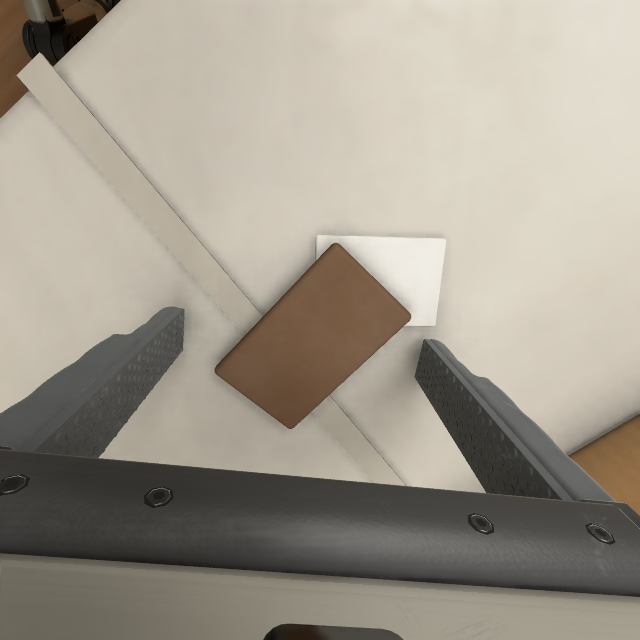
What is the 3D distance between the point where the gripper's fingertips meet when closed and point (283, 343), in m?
0.011

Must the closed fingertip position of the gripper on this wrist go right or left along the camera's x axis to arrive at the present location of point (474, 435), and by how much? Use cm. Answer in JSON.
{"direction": "right", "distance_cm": 6.7}

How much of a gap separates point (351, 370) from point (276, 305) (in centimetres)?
5.6

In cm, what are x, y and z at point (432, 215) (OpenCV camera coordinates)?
(5.9, -5.5, 20.0)

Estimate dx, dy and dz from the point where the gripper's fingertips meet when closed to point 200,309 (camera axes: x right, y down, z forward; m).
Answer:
(-0.058, -0.019, 0.003)

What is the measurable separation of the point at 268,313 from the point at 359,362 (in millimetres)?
58

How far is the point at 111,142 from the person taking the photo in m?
0.181

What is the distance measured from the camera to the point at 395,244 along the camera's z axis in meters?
0.201

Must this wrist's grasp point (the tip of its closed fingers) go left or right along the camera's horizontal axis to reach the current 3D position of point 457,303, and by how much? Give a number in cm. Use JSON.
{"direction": "right", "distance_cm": 8.7}

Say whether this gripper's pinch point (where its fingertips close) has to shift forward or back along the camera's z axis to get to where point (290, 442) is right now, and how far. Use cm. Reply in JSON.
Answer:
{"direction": "forward", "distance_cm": 3.2}

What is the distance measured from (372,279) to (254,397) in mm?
95

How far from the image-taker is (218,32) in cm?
17.1

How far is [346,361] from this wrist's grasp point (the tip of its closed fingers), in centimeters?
2.6

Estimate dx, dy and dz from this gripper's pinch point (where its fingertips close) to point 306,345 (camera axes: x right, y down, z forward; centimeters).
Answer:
(0.1, 0.1, 0.1)

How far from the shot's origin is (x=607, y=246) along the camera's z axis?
21.0 centimetres

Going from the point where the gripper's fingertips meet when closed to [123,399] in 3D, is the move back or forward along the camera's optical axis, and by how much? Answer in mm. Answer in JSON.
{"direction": "back", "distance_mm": 74}

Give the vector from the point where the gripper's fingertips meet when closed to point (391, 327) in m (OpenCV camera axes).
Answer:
(0.047, -0.009, -0.001)

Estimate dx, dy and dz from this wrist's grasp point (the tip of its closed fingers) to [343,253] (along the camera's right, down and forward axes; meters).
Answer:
(0.020, -0.047, -0.016)

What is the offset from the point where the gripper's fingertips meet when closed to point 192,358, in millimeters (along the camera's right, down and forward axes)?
(-65, 9, 11)

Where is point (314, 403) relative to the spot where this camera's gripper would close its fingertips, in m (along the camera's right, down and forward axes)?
(0.005, 0.036, 0.014)
